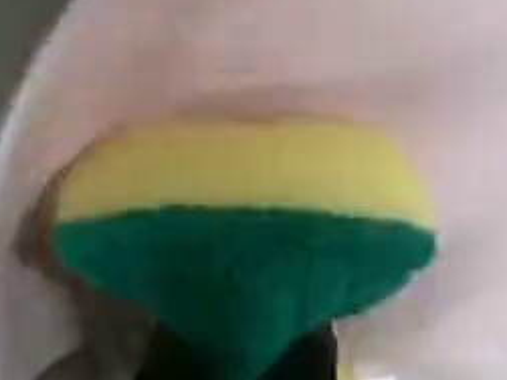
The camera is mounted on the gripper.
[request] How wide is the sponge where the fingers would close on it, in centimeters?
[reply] Around 5.6 cm
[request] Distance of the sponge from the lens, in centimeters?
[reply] Around 13.8 cm
